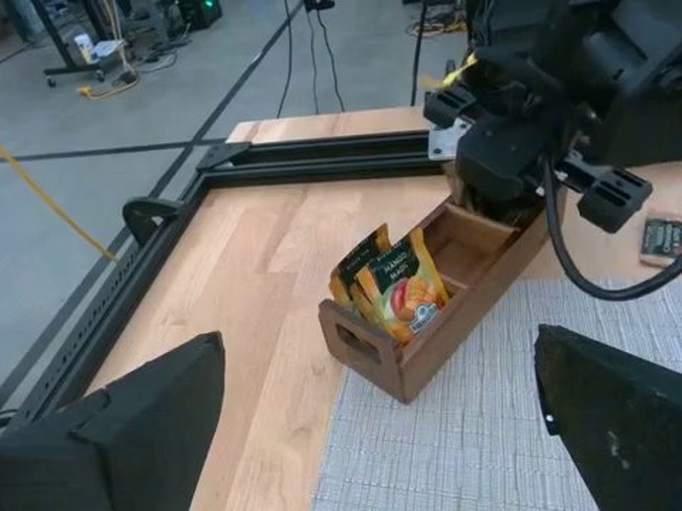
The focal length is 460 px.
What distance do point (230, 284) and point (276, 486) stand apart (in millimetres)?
207

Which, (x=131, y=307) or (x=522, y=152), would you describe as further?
(x=131, y=307)

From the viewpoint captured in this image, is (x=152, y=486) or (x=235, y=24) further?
(x=235, y=24)

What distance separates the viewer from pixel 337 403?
1.100 ft

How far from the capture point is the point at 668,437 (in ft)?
0.22

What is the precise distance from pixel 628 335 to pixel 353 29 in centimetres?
387.2

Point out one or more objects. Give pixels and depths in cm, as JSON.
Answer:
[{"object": "wooden tray", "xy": [455, 321], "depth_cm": 33.7}]

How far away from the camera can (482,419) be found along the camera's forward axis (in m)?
0.31

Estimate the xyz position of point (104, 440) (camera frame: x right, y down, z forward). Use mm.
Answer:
(-31, 24, 59)

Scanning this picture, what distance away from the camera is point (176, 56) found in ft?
13.29

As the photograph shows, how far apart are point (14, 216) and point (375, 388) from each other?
2.73 meters

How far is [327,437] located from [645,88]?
0.905ft

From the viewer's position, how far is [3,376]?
5.112 ft

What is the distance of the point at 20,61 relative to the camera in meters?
4.85

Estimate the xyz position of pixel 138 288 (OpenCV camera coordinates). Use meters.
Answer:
(-0.204, 0.034, 0.457)

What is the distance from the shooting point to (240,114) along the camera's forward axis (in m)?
2.86

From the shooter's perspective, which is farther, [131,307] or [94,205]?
[94,205]

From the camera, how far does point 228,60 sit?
12.126 feet
